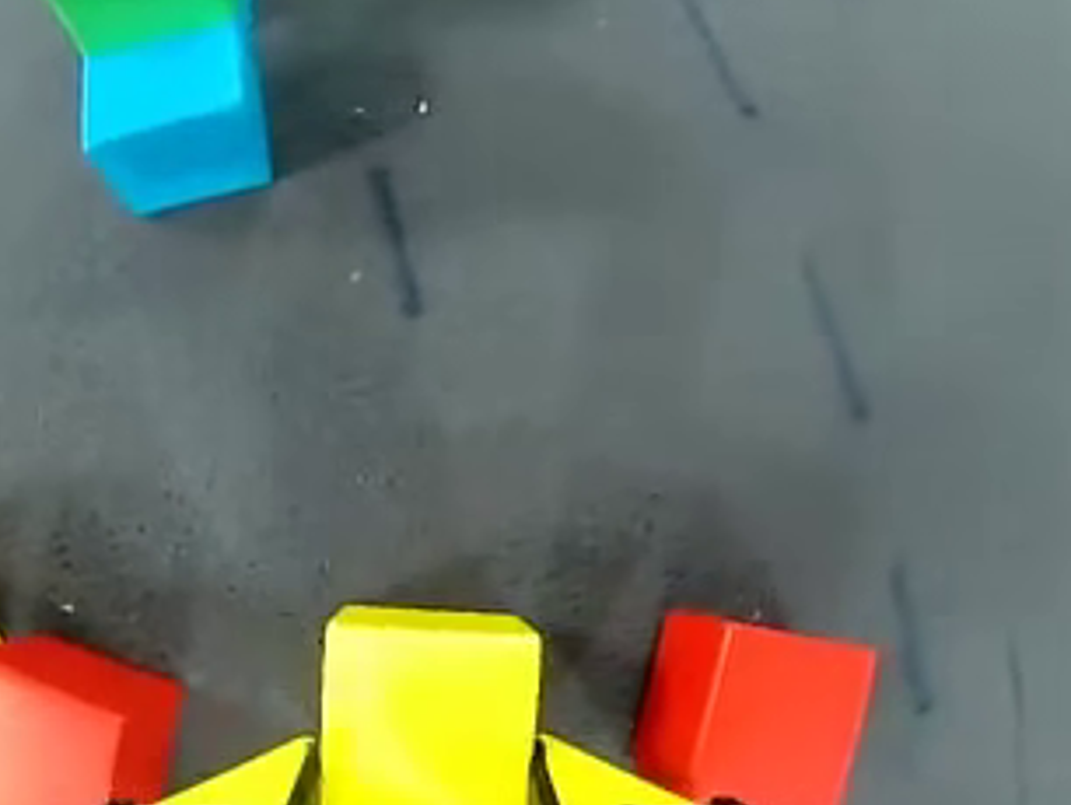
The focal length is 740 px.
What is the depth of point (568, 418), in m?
0.133
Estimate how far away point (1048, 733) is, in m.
0.130
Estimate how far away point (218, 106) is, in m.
0.106
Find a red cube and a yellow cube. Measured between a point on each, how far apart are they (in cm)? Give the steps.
Red cube: at (750, 715), depth ≈ 9.8 cm
Yellow cube: at (432, 687), depth ≈ 9.8 cm
Gap in the image plane ≈ 4.7 cm
Depth gap = 9.8 − 9.8 = 0.0 cm
Straight-line distance = √(gap in the image plane² + depth gap²) = √(4.7² + 0.0²) = 4.7 cm
